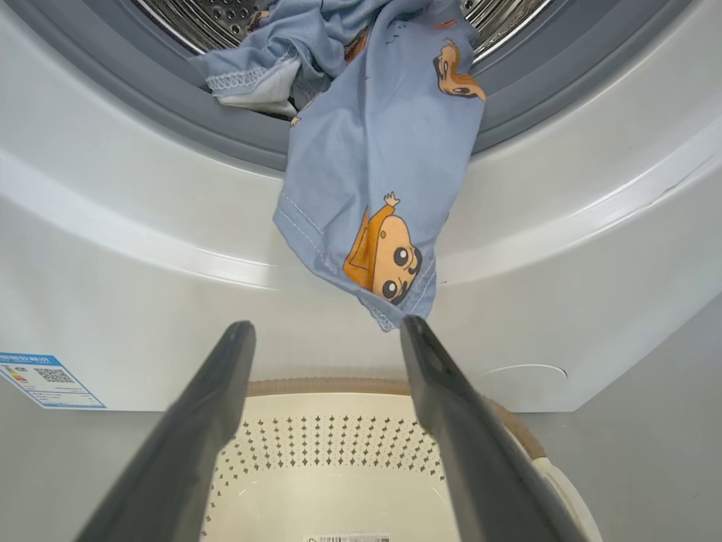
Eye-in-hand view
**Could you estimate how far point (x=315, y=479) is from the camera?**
Approximately 356 mm.

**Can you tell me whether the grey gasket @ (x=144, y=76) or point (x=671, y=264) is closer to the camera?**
The grey gasket @ (x=144, y=76).

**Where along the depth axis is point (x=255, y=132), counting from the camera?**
Approximately 183 mm.

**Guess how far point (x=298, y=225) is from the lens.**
Approximately 159 mm.

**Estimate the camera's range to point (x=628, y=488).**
Approximately 391 mm.

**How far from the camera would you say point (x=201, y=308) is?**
Approximately 243 mm.

